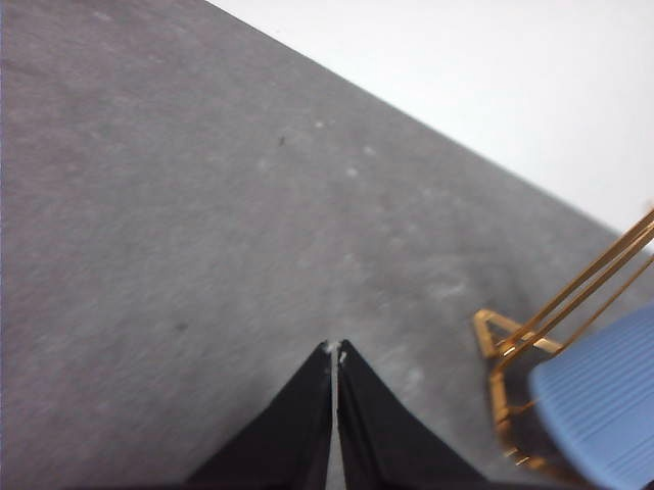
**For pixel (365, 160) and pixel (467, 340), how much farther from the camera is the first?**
around 0.156 meters

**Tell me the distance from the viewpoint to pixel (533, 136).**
around 0.721 meters

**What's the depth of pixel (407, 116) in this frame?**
around 0.704 meters

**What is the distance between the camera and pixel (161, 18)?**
around 0.536 meters

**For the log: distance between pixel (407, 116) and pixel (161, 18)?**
around 0.357 meters

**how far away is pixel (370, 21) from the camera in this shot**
around 0.646 meters

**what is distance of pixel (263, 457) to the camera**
around 0.073 meters

